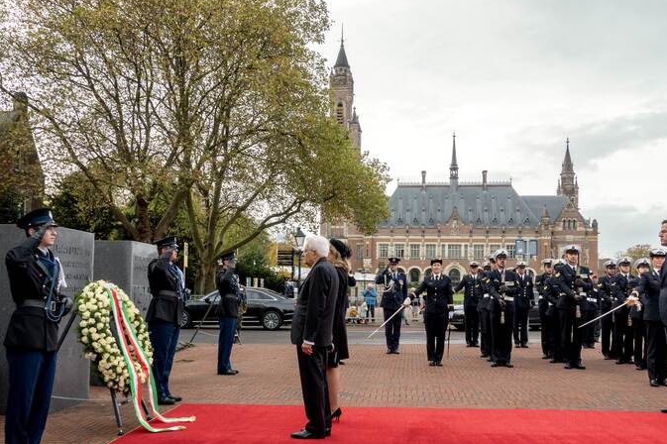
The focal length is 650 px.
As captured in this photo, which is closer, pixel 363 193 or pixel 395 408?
pixel 395 408

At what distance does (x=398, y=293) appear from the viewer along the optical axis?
1698cm

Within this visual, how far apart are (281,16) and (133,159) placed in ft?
23.6

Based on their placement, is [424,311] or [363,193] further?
[363,193]

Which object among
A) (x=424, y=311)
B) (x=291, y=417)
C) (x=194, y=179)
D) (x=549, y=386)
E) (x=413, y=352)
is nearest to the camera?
(x=291, y=417)

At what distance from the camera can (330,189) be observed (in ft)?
93.7

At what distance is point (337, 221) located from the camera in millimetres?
32762

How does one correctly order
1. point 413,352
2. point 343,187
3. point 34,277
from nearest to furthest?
point 34,277, point 413,352, point 343,187

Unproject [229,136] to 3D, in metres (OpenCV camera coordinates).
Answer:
(-3.80, -3.13, 24.09)

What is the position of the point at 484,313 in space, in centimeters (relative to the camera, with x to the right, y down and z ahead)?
(321, 196, 1386)

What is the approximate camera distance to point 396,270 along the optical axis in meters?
17.2

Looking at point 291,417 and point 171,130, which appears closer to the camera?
point 291,417

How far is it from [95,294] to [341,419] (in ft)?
10.1

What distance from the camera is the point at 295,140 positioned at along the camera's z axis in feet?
84.4

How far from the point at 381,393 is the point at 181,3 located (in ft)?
47.3

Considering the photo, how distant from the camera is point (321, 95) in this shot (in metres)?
25.9

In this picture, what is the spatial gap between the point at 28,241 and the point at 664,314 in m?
7.28

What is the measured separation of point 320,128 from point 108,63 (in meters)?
8.30

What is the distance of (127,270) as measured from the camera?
433 inches

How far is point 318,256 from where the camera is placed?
22.2ft

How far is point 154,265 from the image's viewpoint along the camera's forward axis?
8.97 metres

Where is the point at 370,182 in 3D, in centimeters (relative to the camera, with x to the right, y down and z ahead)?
(168, -179, 2996)

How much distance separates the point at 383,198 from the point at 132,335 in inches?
992
